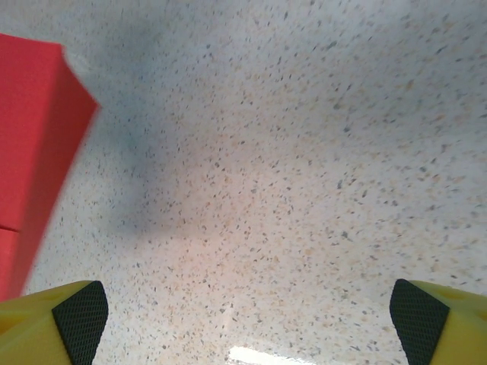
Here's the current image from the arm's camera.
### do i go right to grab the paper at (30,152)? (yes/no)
No

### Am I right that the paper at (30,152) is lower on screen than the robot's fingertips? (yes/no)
No.

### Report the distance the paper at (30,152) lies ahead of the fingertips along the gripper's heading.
7.1 centimetres or so.

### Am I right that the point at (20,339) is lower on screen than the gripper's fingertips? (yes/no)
Yes.

